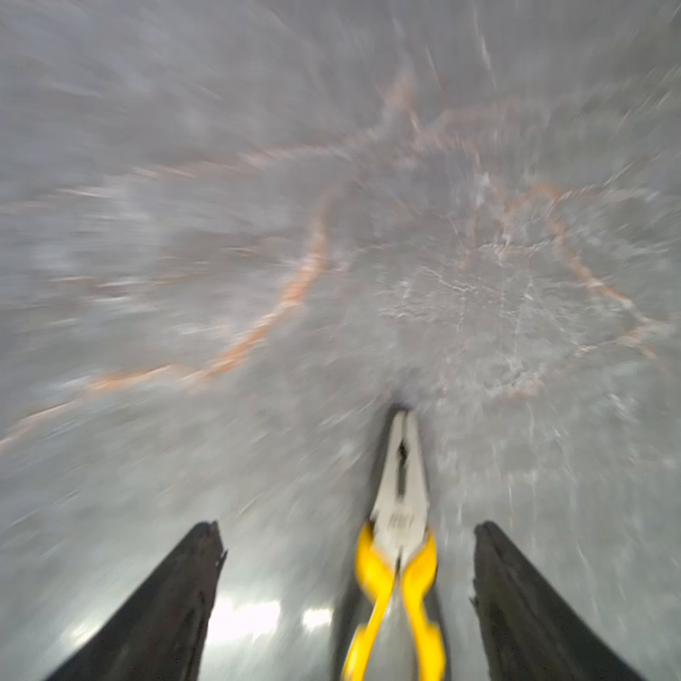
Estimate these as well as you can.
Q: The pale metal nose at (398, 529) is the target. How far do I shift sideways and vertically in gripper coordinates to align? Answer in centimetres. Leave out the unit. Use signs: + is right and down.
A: [2.3, 5.0]
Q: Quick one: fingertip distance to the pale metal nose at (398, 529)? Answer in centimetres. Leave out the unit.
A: 7.0
